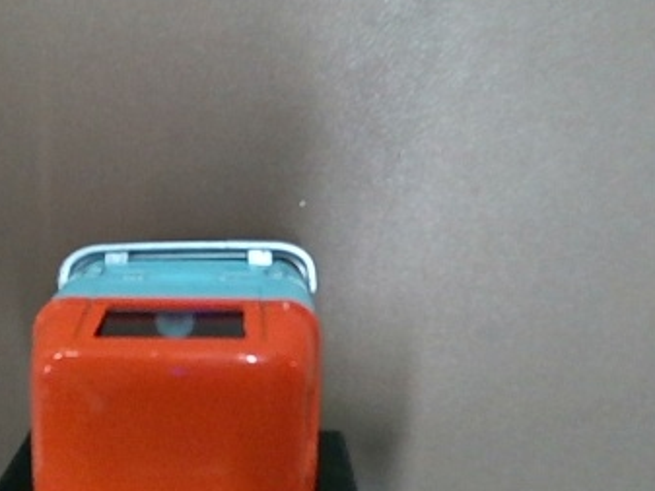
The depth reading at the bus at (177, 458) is 11.6 centimetres.
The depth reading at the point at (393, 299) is 17.1 centimetres.
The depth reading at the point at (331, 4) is 15.6 centimetres.
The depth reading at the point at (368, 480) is 17.9 centimetres.
